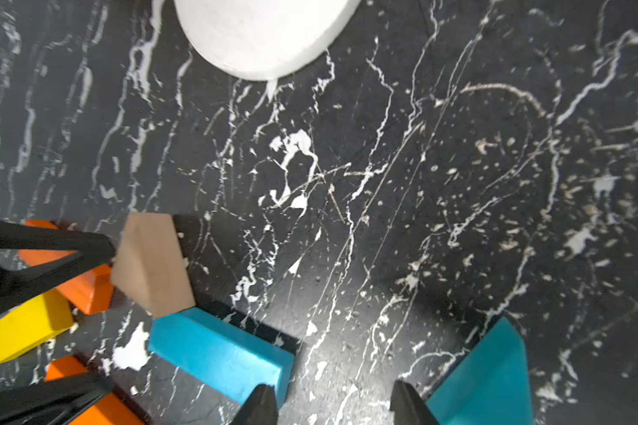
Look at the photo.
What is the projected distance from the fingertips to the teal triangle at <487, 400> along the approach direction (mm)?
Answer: About 5 mm
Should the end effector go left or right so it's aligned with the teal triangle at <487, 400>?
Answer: Right
